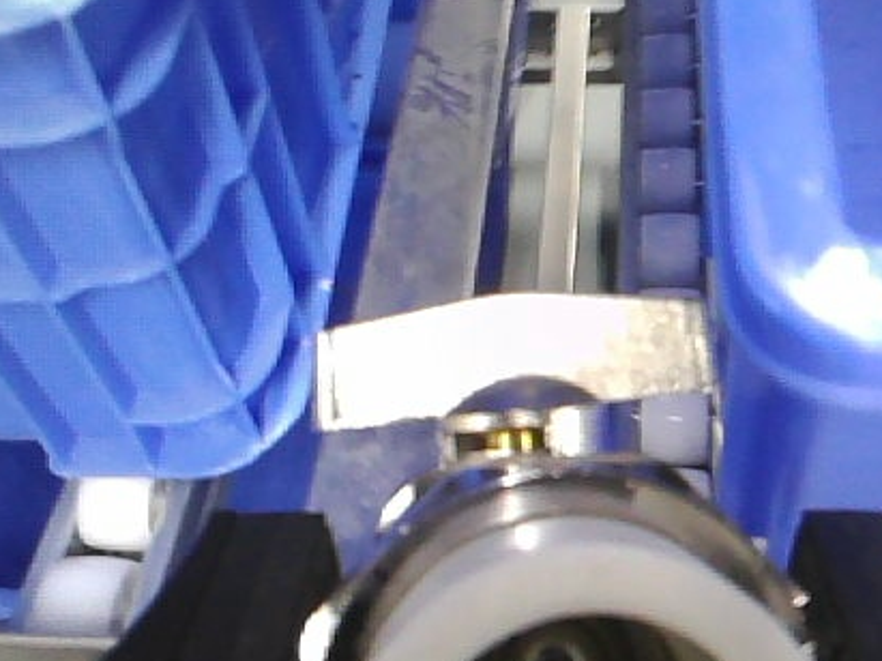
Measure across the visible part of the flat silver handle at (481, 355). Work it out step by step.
True size ≈ 6.4 cm
Endpoints: (315, 373), (706, 333)
Size in pixels = sqrt((706 - 315)^2 + (373 - 333)^2) = 393 px
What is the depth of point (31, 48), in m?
0.213
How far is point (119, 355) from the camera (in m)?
0.295
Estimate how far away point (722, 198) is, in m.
0.183
